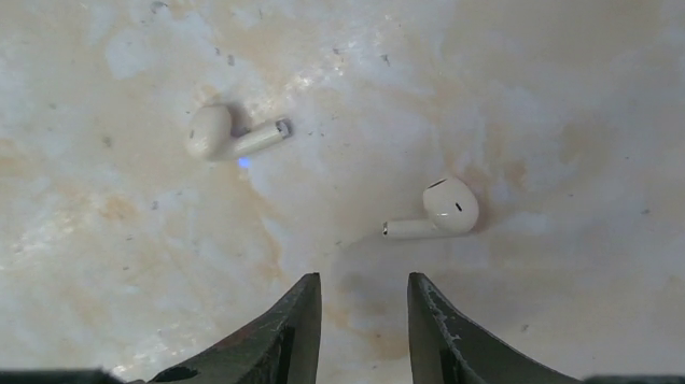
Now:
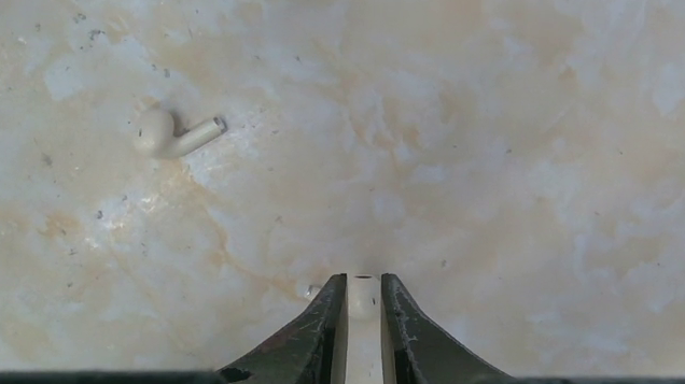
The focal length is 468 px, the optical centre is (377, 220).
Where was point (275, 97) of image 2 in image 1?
[351, 103]
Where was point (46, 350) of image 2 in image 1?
[105, 322]
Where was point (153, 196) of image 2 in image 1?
[208, 196]
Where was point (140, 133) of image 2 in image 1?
[192, 135]
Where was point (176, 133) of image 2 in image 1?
[234, 133]
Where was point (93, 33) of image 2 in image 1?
[155, 6]
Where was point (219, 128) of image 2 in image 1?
[280, 135]
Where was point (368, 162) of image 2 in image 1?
[454, 198]
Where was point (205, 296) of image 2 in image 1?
[252, 306]
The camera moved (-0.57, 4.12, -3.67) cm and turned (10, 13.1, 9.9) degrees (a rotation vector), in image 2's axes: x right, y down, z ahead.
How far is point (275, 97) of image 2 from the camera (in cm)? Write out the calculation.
In image 1: (351, 103)
Lens distortion: small
With the camera's turn undone = (351, 103) rotated by (-10, -13.1, -9.9) degrees = (229, 199)
Parallax in y = 199 - 97 = 102 px
Pixels from centre = 199 - 220 = -21 px
Depth = (focal length × move down - pixels from centre × move ahead) / parallax = (468 × 4.12 - (-21) × (-3.67)) / 102 = (1928.16 - 77.07) / 102 = 1851.09 / 102 = 18.1 cm
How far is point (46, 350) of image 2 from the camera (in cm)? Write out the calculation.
In image 1: (105, 322)
Lens distortion: small
With the camera's turn undone = (105, 322) rotated by (-10, -13.1, -9.9) degrees = (-55, 511)
Parallax in y = 511 - 350 = 161 px
Pixels from centre = 511 - 220 = 291 px
Depth = (focal length × move down - pixels from centre × move ahead) / parallax = (468 × 4.12 - 291 × (-3.67)) / 161 = (1928.16 - (-1067.97)) / 161 = 2996.13 / 161 = 18.6 cm
